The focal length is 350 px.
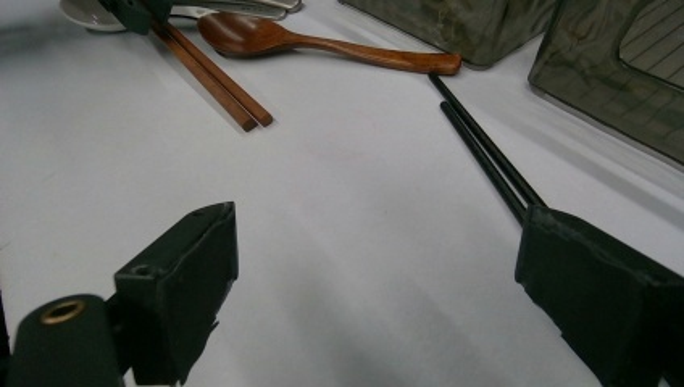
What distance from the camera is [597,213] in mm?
147

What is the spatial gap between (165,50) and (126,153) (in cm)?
11.0

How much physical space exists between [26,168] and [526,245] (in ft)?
0.84

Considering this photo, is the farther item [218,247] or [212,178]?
[212,178]

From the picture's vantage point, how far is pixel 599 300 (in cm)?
6.7

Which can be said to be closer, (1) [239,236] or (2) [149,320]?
(2) [149,320]

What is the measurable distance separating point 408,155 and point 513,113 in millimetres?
64

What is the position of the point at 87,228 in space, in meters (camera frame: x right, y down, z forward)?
(-0.124, 0.017, 0.169)

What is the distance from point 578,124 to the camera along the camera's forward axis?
0.583 ft

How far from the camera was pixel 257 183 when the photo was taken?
0.576 ft

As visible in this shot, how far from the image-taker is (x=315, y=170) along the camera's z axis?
0.18 metres

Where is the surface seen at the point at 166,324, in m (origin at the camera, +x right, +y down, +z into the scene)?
(-0.031, 0.023, 0.061)

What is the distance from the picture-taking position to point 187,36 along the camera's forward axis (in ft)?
0.90

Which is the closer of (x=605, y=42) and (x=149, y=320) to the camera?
(x=149, y=320)

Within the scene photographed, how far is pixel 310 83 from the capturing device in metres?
0.22

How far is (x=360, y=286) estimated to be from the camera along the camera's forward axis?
0.14 metres

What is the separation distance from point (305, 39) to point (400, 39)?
0.07m

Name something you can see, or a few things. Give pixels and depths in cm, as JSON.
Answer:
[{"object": "wooden spoon", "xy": [323, 44], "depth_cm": 22.9}]
